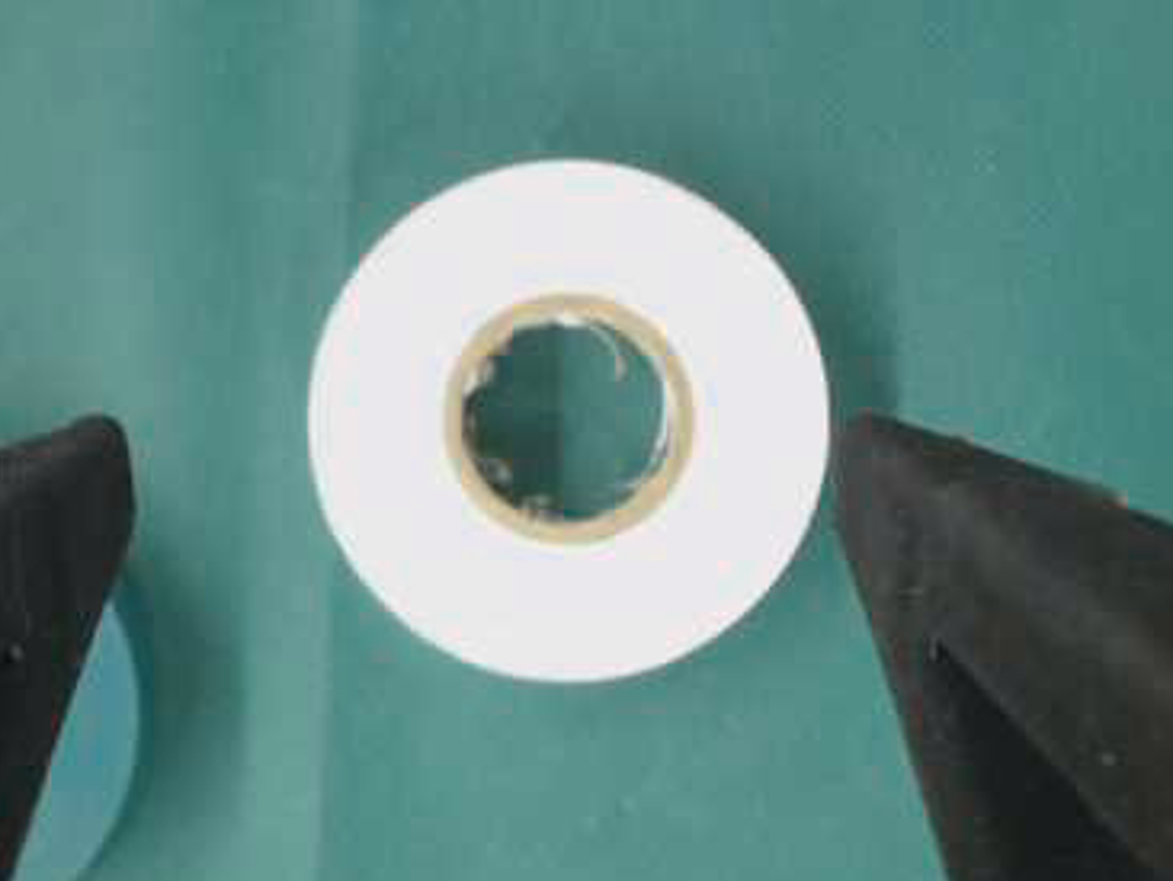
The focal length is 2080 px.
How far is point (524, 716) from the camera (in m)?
0.32
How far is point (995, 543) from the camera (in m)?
0.12
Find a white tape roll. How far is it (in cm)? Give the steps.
Location: (536, 597)
Endpoints: (336, 537), (801, 305)
Size in the image = √((801 - 336)² + (537 - 305)²) = 520 px
True size ≈ 7.5 cm
Distance from the camera = focal length · true size / size in the image = 2080 · 7.5 / 520 = 30.0 cm
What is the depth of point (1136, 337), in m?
0.32
